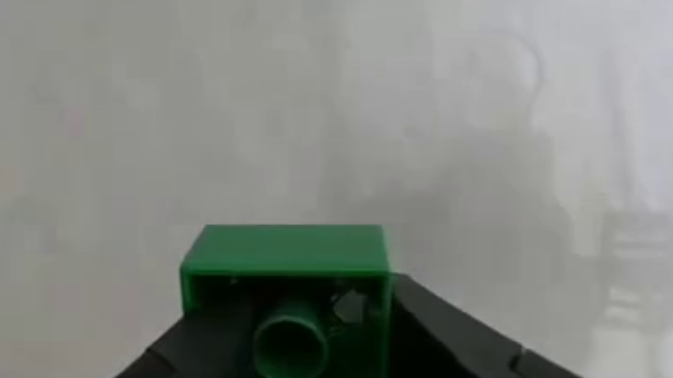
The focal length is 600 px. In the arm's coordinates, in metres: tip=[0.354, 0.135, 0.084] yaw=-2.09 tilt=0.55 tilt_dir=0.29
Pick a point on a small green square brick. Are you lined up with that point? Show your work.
Small green square brick: pixel (291, 327)
Going straight down, the gripper lands at: (315, 302)
Error right in the picture ≈ 0.001 m
Error up in the picture ≈ -0.002 m
Picture right, in the arm's axes = (cos(yaw), sin(yaw)) = (cos(-2.09), sin(-2.09)) = (-0.496, -0.868)
Picture up, in the arm's axes = (-sin(yaw), cos(yaw)) = (0.868, -0.496)
Move = error right · picture right + error up · picture up = 0.001 · (-0.496, -0.868) + (-0.002) · (0.868, -0.496) = (-0.002, 0.000) m
Target = tip + move = (0.354, 0.135) + (-0.002, 0.000) = (0.352, 0.135) m
Length of the move = √((-0.002)² + 0.000²) = 0.002 m
Lined up (within 0.02 m)? 0.002 < 0.02, so yes
